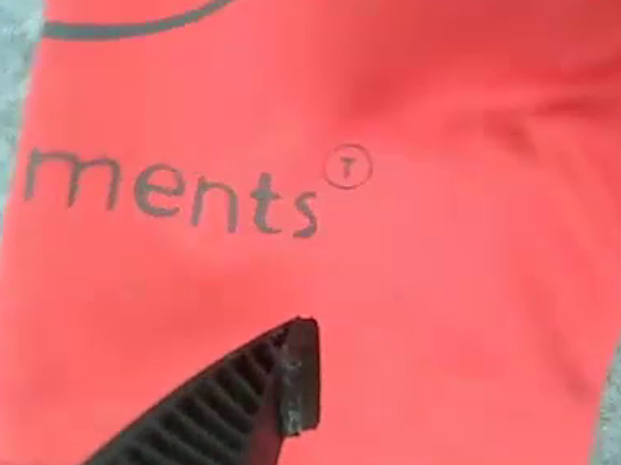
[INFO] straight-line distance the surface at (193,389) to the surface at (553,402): 118 millimetres.
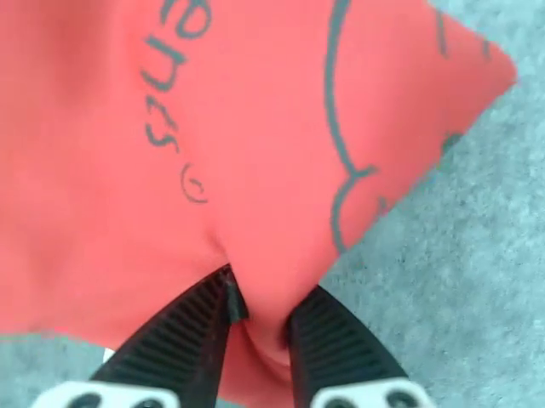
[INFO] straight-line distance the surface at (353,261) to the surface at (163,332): 93 millimetres.
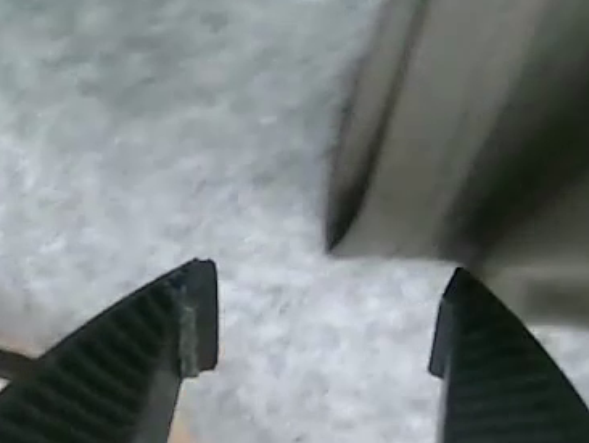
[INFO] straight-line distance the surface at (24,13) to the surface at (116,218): 50 millimetres.
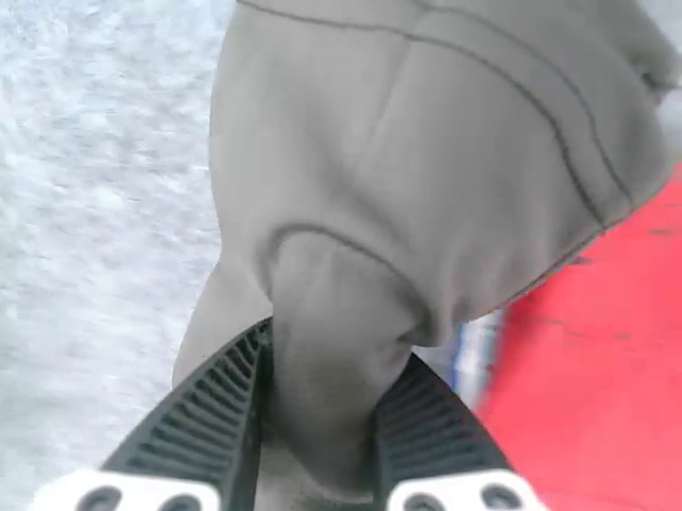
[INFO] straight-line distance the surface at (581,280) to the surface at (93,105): 248 millimetres.
